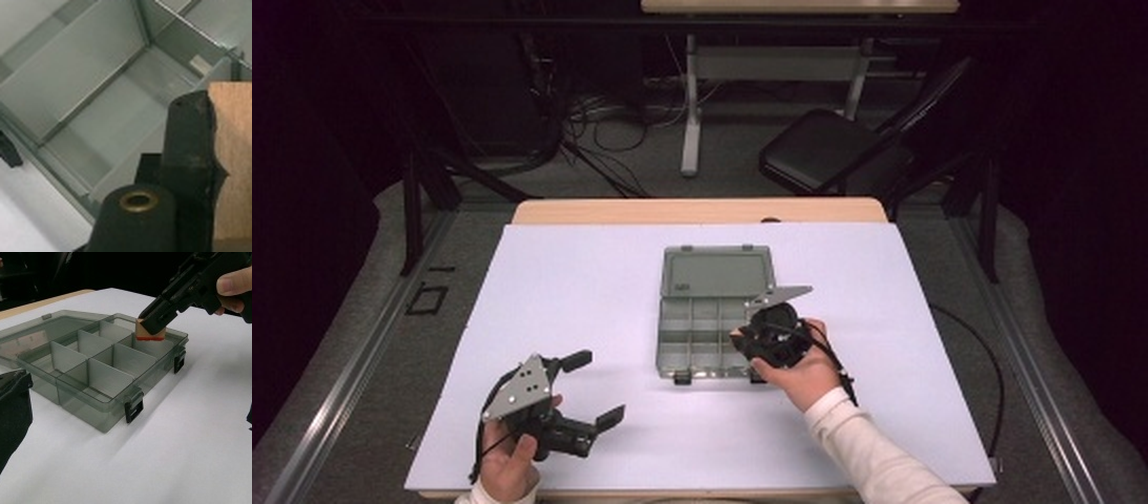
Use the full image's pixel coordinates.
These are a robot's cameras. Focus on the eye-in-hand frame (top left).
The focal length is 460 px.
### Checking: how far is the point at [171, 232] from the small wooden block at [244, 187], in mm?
The distance is about 31 millimeters.

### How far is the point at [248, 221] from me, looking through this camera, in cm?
Estimated at 8.5 centimeters.

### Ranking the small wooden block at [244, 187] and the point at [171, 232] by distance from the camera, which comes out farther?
The small wooden block at [244, 187] is further away.

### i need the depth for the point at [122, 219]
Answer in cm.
Somewhere near 6.6 centimeters.

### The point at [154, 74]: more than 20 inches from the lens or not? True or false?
false

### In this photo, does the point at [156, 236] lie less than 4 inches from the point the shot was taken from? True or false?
true

